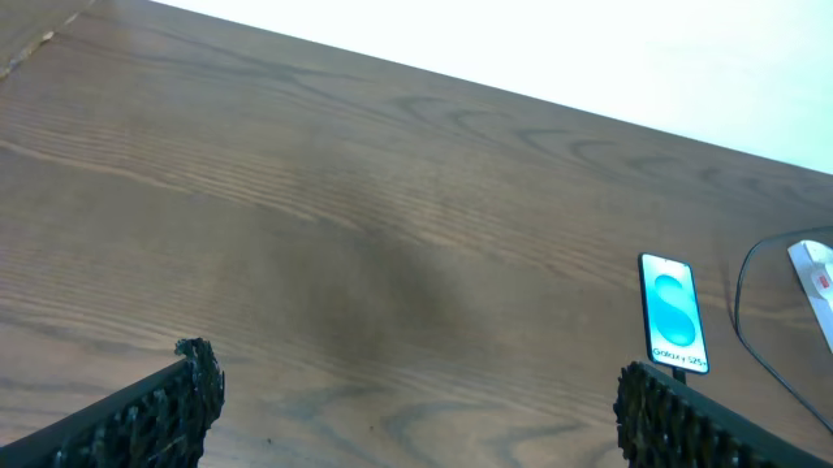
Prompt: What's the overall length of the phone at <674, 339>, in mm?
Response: around 151 mm

